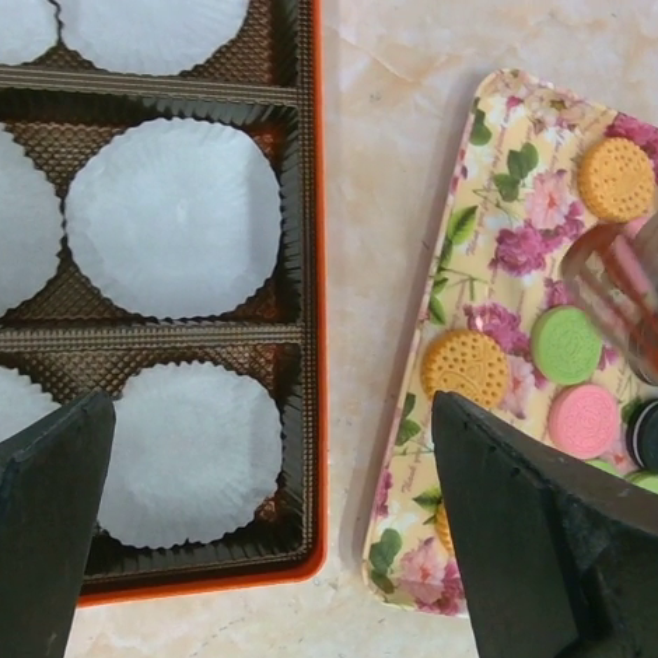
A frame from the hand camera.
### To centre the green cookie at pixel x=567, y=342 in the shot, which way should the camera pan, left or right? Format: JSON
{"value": "right"}

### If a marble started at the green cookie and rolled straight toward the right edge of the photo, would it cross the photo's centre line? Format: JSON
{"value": "no"}

